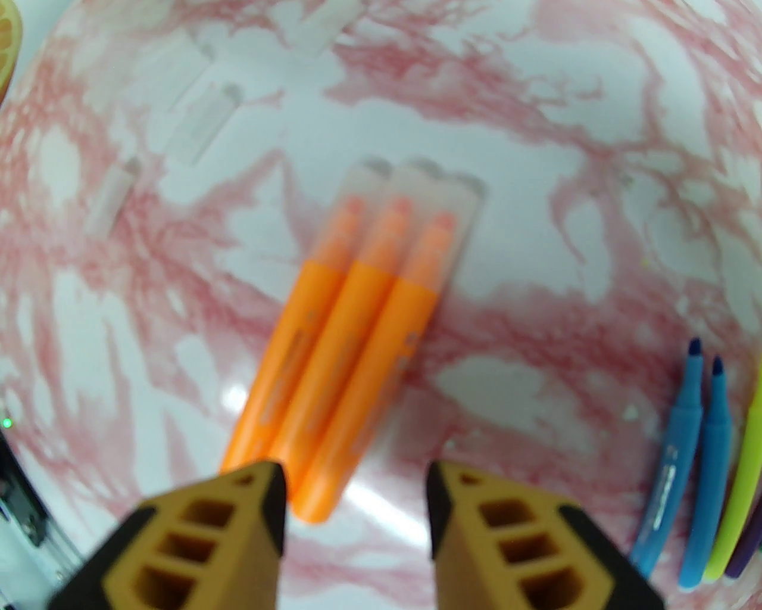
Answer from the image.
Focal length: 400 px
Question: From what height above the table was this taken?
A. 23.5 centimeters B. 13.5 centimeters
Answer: B. 13.5 centimeters

